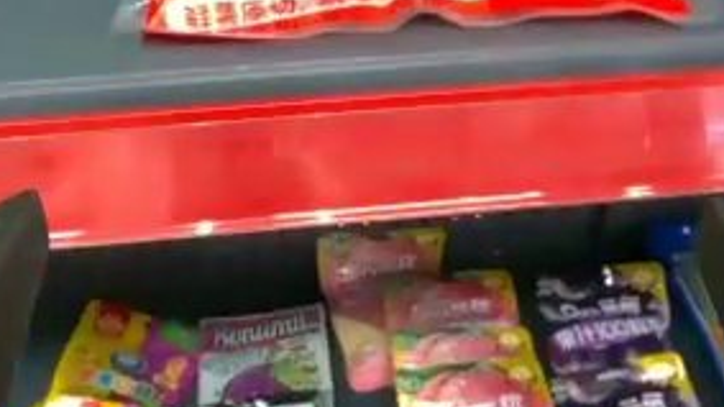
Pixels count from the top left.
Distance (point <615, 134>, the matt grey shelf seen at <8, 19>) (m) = 0.204
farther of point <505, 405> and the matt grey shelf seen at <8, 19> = point <505, 405>
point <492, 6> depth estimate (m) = 0.284
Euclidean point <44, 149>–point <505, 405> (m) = 0.448
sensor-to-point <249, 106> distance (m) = 0.256
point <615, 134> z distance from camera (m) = 0.274
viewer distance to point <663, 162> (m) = 0.280
